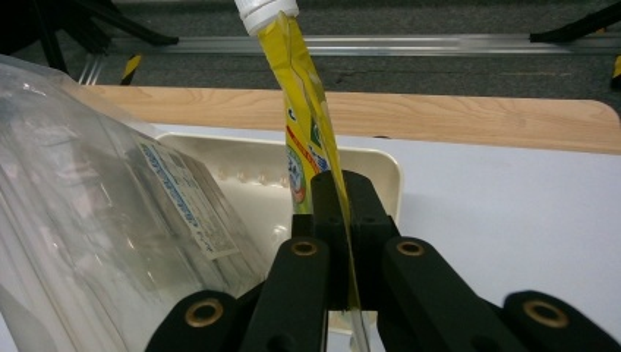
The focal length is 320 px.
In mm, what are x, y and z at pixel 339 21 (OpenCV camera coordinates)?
(113, -592, 1220)

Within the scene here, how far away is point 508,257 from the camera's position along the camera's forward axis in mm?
292

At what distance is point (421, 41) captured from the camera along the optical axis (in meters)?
1.121

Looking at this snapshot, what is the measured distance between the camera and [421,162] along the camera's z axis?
33.8 centimetres

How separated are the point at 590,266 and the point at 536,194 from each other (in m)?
0.073

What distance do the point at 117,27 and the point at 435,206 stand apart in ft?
4.609

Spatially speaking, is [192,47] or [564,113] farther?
[192,47]

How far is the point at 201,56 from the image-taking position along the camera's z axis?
1.310m

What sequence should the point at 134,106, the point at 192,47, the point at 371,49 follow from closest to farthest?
the point at 134,106 < the point at 371,49 < the point at 192,47

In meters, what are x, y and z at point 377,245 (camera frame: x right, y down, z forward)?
(0.017, 0.017, 0.079)

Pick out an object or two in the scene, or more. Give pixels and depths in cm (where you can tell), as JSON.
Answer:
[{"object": "tray", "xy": [242, 166], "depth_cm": 33.3}, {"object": "pouch", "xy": [306, 116]}]

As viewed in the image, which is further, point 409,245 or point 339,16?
point 339,16

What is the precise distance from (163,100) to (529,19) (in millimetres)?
1225

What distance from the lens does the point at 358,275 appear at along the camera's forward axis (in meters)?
0.080

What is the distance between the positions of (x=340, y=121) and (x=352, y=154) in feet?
0.466

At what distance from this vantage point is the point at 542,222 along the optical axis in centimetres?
29.7

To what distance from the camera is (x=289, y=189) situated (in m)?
0.348

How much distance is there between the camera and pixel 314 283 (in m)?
0.059
